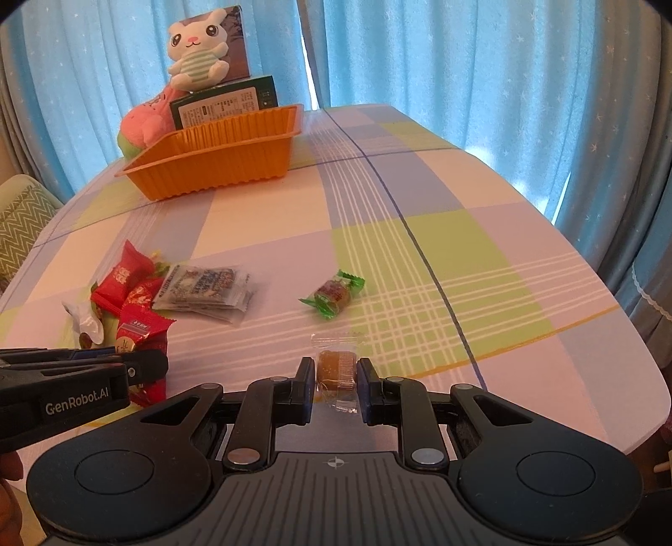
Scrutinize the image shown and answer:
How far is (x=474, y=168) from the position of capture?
0.384 m

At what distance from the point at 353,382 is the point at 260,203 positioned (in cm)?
28.6

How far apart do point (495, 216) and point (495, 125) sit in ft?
2.218

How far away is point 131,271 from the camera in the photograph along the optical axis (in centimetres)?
24.0

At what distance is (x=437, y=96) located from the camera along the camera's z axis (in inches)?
27.84

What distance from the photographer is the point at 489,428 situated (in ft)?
0.207

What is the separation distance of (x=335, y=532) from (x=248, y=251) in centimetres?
27.6

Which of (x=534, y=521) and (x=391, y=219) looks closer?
(x=534, y=521)

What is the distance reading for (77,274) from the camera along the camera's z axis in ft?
0.998

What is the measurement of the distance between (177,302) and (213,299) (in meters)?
0.037

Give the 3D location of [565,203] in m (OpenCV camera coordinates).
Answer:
(0.817, -0.310, 0.861)

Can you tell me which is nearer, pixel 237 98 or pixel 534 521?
pixel 534 521

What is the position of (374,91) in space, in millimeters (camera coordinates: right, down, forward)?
(112, -549, 739)

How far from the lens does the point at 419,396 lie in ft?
0.274

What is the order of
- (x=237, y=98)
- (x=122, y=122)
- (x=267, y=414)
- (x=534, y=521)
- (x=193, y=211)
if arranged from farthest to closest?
(x=122, y=122) > (x=237, y=98) > (x=193, y=211) > (x=267, y=414) > (x=534, y=521)

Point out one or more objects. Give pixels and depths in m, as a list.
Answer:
- checked tablecloth (441,235): 0.281 m
- green-wrapped candy (334,296): 0.219 m

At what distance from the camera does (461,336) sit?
0.200 meters

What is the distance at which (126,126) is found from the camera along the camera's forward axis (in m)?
0.508
